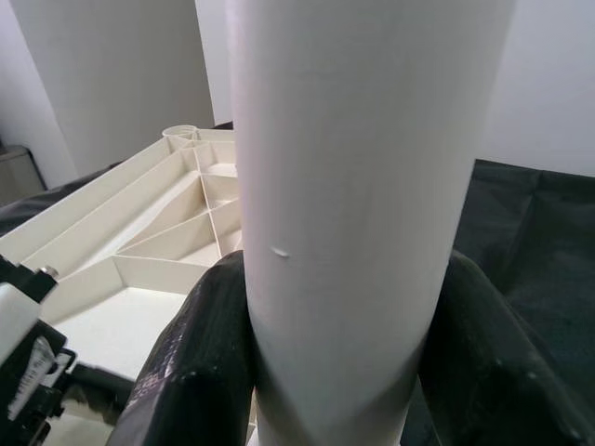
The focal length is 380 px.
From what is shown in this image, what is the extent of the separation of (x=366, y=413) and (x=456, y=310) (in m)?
0.024

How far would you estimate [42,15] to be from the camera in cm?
82.7

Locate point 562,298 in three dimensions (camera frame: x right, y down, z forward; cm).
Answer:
(20.2, 6.0, 28.5)

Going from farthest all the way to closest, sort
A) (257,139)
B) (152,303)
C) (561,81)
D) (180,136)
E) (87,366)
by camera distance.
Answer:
(180,136) > (561,81) > (152,303) > (87,366) > (257,139)

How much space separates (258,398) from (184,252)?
1.025ft

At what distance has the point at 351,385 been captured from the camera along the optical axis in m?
0.063

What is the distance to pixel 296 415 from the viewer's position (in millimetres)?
68

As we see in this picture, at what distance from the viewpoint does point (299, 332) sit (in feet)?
0.194

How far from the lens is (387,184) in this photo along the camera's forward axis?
0.167ft

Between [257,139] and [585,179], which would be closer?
[257,139]

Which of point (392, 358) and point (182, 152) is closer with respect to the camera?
point (392, 358)

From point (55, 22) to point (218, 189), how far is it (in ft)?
2.355

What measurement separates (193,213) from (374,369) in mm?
403

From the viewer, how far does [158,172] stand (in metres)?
0.519

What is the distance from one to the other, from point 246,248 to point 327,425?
0.116ft

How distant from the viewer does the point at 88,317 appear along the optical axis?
0.311 m

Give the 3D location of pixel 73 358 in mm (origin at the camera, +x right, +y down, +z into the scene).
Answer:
(-119, 74, 200)

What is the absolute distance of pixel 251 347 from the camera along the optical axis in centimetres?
6.8

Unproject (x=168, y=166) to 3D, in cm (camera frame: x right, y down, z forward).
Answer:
(-18.5, -7.7, 54.0)

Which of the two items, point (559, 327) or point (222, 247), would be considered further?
point (222, 247)

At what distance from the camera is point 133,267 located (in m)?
0.331

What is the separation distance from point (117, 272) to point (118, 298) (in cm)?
2.4

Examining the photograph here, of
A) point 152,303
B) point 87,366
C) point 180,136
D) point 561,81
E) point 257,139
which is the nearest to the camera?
point 257,139
